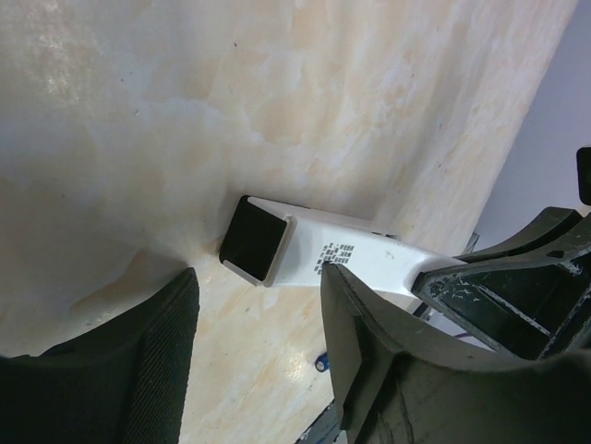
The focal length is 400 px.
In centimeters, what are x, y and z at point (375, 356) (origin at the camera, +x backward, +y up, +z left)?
(-9.3, -3.1, -1.8)

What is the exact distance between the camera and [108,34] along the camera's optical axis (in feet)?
0.284

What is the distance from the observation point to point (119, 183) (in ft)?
0.349

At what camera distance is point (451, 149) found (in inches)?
14.24

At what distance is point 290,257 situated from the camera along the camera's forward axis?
152 millimetres

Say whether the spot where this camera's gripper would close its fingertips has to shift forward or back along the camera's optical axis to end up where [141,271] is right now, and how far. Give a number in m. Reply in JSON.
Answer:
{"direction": "back", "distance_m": 0.021}

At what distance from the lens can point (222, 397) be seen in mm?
218

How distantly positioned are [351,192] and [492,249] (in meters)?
0.099

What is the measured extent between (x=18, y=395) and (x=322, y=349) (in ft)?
0.981

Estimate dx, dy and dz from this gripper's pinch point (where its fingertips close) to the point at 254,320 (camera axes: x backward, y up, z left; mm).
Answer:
(-59, -32, 10)

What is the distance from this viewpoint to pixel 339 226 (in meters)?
0.177

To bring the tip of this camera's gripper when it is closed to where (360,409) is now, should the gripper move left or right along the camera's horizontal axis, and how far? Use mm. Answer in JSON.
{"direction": "right", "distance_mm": 29}

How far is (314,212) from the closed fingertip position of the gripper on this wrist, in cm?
4.8

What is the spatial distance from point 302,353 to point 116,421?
239 mm

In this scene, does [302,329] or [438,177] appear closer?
[302,329]

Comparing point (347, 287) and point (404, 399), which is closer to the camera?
point (404, 399)

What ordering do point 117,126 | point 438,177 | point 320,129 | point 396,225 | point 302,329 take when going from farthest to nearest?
point 438,177 > point 396,225 > point 302,329 > point 320,129 > point 117,126

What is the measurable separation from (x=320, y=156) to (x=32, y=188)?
0.125m

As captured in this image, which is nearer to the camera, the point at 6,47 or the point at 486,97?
the point at 6,47

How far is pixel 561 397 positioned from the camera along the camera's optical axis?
0.042 meters

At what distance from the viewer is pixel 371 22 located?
17.1cm

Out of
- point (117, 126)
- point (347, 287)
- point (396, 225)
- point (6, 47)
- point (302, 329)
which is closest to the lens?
point (6, 47)

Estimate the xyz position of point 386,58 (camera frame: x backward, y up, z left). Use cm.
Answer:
(-19.5, 7.8, -4.3)

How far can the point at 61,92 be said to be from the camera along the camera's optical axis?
0.275 feet

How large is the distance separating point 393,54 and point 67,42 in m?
0.159

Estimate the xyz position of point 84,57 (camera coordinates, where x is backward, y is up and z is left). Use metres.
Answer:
(-0.085, 0.036, 0.047)

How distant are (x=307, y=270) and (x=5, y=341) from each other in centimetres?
10.5
